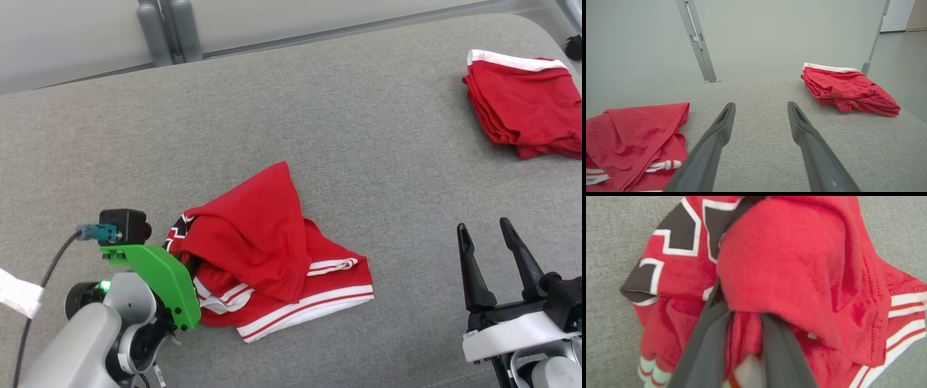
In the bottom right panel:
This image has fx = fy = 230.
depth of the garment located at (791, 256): 8.2 centimetres
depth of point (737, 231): 8.6 centimetres
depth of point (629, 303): 11.7 centimetres
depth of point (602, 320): 11.1 centimetres
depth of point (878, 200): 23.1 centimetres
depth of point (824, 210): 9.1 centimetres
